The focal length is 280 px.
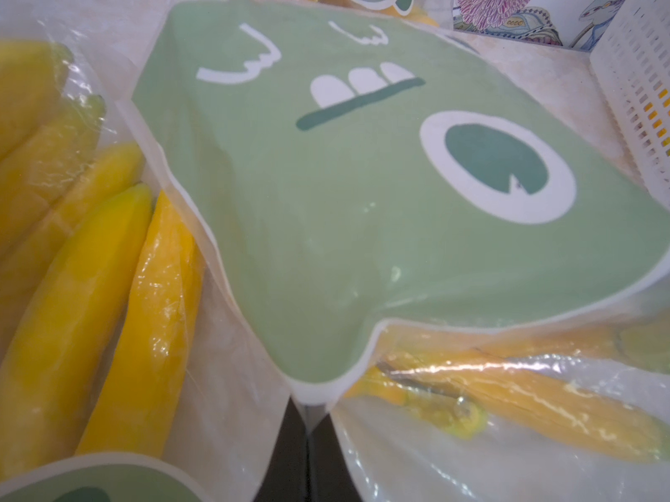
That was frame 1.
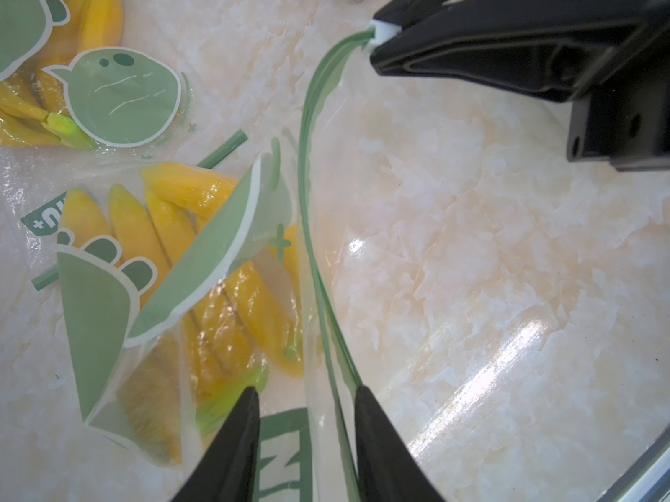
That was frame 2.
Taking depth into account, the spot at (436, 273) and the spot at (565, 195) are 5in apart.
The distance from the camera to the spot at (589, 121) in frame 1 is 13in.
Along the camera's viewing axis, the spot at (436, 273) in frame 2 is 10in out.
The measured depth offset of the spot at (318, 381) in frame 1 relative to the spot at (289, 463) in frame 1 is 3in.
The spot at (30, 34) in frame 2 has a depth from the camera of 9in.
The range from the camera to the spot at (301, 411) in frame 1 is 3in.
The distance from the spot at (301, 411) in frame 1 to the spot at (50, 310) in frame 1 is 5in.
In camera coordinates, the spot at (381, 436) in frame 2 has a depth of 3in.
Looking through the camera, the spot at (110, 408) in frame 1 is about 5in away.
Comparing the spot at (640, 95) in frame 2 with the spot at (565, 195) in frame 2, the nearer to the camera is the spot at (640, 95) in frame 2.
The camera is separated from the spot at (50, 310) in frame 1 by 4in.
